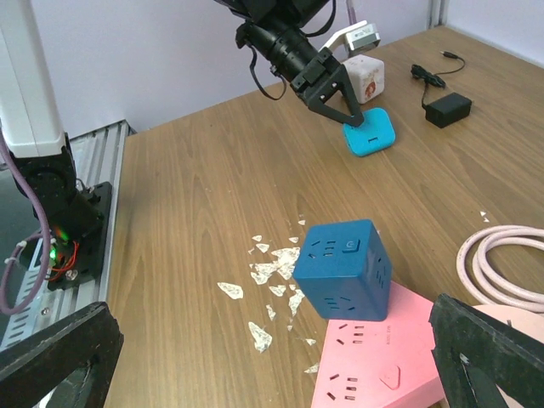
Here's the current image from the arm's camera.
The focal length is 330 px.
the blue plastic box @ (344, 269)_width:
0.08 m
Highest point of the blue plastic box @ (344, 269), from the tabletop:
0.10 m
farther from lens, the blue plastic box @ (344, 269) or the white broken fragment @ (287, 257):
The white broken fragment
